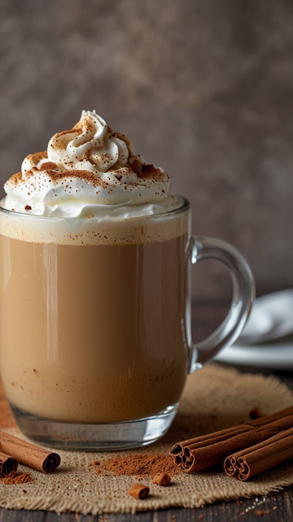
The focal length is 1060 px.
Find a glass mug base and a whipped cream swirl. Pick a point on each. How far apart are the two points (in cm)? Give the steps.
Glass mug base: pixel (96, 431), depth ≈ 43.7 cm
Whipped cream swirl: pixel (88, 176), depth ≈ 41.8 cm
Difference across the image ≈ 10.4 cm
Depth difference = 43.7 − 41.8 = 1.9 cm
Distance = √(difference across the image² + depth difference²) = √(10.4² + 1.9²) = 10.6 cm
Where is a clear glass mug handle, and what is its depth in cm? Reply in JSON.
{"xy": [238, 296], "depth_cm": 47.6}
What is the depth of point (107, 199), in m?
0.416
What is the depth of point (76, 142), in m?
0.437
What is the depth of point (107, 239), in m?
0.418
